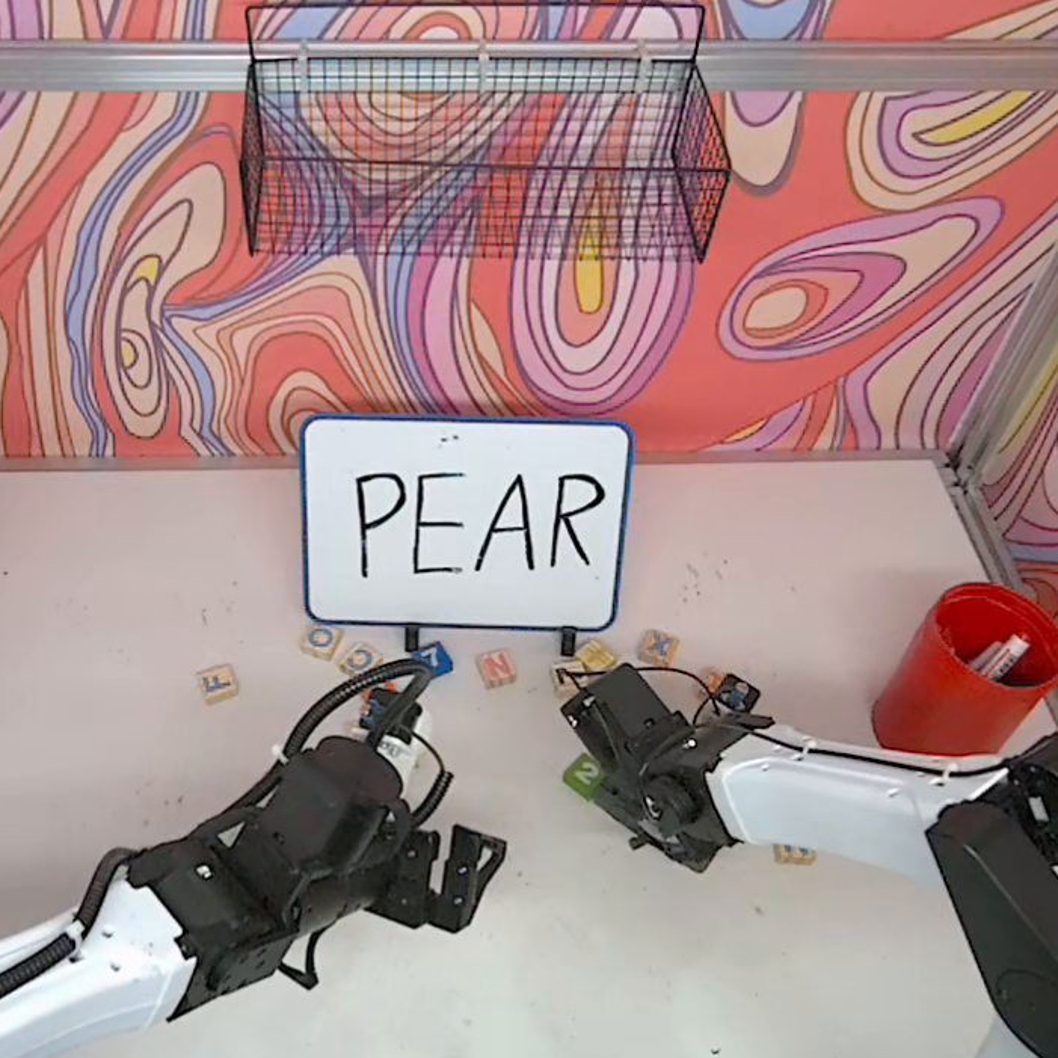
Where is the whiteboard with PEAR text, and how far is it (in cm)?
(442, 522), 102.4 cm
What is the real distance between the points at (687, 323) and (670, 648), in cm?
34.1
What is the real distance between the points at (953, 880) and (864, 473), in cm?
83.8
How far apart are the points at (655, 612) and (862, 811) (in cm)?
52.4
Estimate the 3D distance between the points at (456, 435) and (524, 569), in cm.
14.5
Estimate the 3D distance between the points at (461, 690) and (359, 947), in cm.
26.2
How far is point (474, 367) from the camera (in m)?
1.180
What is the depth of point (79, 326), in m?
1.130
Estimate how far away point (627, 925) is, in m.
0.903
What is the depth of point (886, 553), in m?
1.145
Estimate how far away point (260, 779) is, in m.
0.650
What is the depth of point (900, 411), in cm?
123.9
